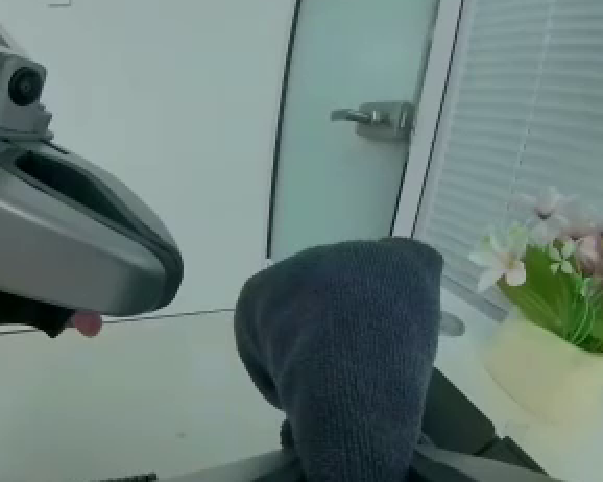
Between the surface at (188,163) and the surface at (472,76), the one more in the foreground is the surface at (472,76).
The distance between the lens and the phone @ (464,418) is 10.0 centimetres.
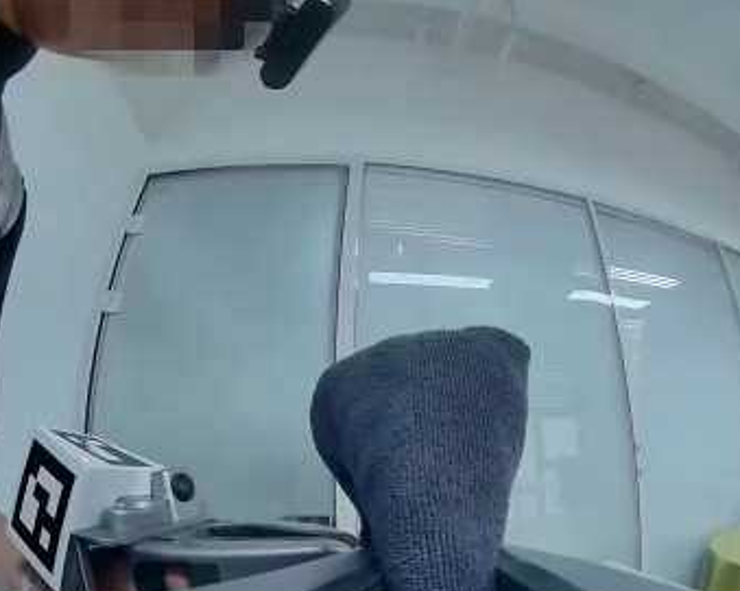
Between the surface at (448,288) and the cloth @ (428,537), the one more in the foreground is the cloth @ (428,537).
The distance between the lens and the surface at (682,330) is 113.3 centimetres.
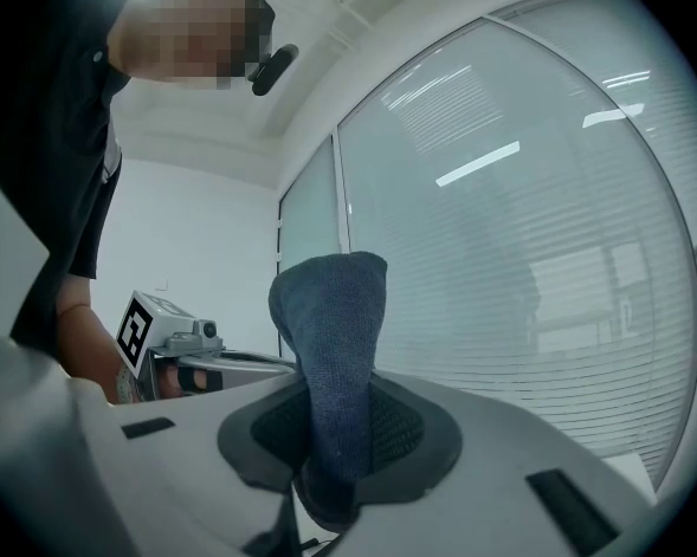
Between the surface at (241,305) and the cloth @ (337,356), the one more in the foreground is the cloth @ (337,356).
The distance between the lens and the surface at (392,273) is 62.8 centimetres.
